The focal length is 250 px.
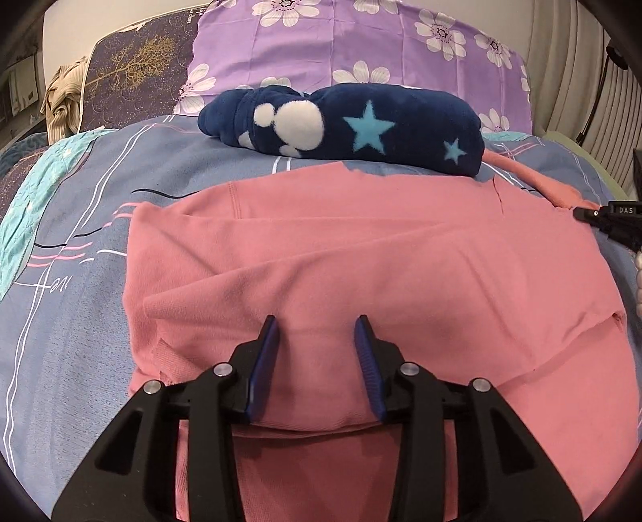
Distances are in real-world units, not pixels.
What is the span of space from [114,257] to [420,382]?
0.650ft

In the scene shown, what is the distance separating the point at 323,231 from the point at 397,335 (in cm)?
7.8

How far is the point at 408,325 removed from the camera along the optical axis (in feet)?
0.373

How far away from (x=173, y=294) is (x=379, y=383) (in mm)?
97

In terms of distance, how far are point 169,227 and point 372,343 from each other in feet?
0.464

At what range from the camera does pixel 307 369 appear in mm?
100

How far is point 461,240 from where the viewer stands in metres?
0.150

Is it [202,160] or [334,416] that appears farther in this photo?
[202,160]

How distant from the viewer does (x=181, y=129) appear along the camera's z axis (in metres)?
0.395

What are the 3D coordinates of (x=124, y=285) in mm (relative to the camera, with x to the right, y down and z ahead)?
(-130, 16, 126)

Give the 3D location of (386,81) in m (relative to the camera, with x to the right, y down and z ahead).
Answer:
(0.226, -0.597, 0.636)

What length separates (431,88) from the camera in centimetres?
64.9

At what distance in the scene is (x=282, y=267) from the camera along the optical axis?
0.413ft

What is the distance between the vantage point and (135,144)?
314mm

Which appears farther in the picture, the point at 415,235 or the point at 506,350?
the point at 415,235

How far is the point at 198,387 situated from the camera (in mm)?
64

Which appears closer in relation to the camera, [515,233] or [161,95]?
[515,233]
